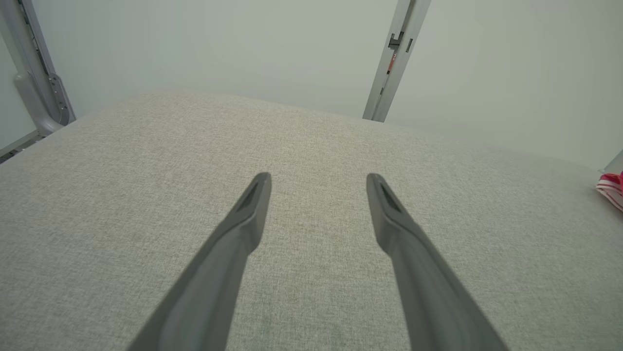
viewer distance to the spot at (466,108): 753 mm.
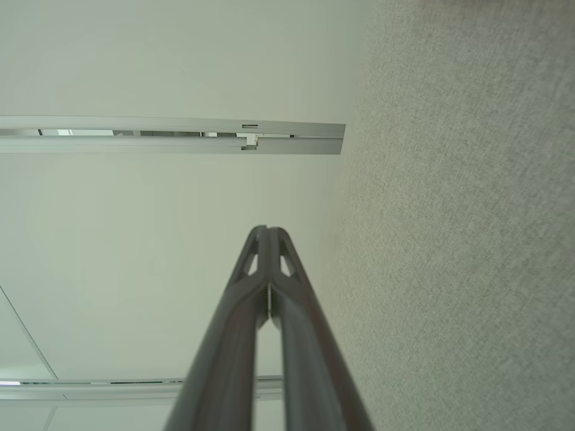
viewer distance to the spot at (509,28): 151 mm.
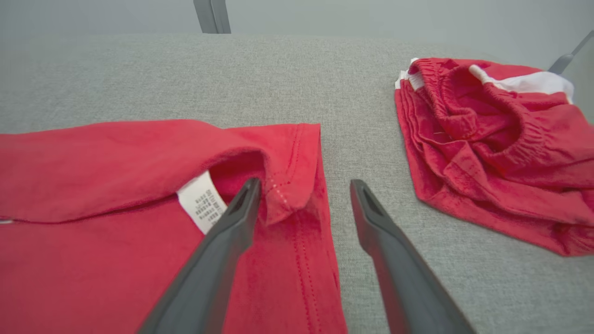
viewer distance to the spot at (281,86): 225 mm.
